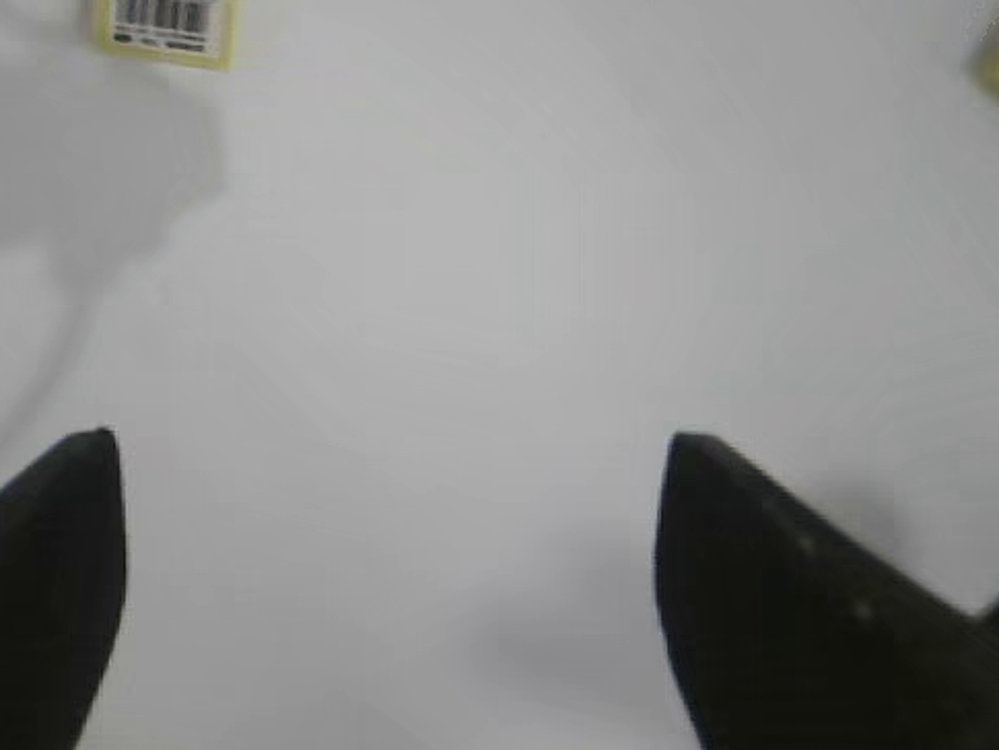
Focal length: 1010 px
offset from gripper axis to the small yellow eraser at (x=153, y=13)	0.054 m left and 0.039 m up.
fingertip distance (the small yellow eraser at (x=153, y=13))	0.155 m.
